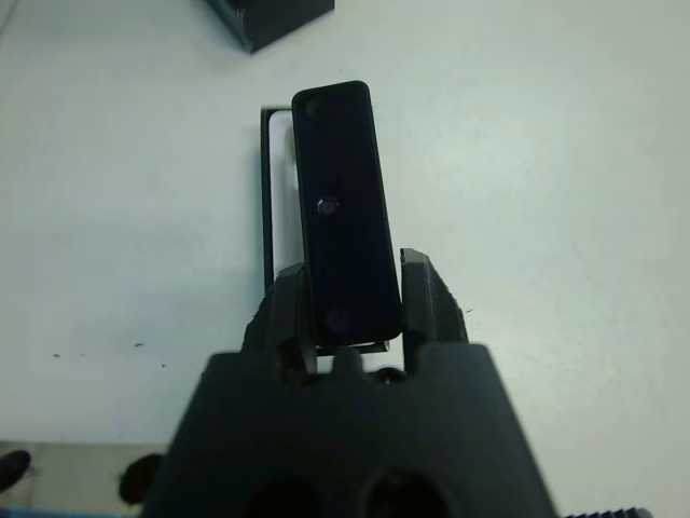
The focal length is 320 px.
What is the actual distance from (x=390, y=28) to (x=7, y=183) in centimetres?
21.8

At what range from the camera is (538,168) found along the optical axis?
164mm

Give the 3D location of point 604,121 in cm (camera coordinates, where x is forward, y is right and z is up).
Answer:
(16.7, 13.1, 8.2)

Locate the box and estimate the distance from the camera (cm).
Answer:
[275,194], 14.9 cm

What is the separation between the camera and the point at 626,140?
165 mm

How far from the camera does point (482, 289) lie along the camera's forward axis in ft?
0.50

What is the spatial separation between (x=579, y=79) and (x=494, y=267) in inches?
4.67

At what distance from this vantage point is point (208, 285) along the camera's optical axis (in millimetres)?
156

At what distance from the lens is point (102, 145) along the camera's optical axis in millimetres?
161

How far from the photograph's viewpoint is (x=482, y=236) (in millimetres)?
159

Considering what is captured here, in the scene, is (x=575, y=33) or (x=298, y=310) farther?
(x=575, y=33)

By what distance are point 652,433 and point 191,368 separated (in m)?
0.22

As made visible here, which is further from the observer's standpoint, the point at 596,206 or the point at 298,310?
the point at 596,206

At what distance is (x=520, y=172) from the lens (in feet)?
0.54

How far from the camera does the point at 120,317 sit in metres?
0.15

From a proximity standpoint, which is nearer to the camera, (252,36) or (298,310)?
(298,310)

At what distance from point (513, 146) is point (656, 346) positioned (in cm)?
12.1

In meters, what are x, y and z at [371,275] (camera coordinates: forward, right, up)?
(0.104, 0.005, 0.000)
